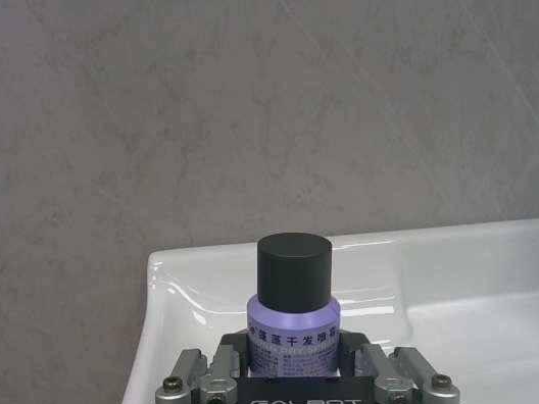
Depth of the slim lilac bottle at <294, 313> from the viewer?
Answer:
About 18 cm.
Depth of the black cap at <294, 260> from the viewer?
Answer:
About 17 cm.
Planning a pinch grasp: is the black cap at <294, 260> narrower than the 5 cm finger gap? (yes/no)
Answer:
Yes.
